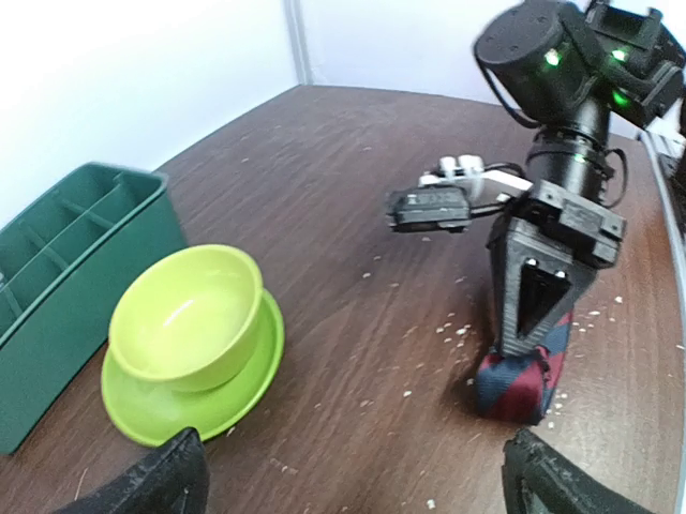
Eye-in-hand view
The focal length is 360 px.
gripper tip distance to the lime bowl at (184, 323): 21.1 centimeters
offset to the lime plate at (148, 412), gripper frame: Left by 14.5 centimeters, then down by 9.3 centimeters, then forward by 8.7 centimeters
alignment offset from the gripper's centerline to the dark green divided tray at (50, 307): Left by 23.2 centimeters, then down by 2.7 centimeters
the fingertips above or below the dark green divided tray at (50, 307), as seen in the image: Below
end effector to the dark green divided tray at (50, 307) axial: 11.2 centimeters
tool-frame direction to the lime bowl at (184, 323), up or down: Down
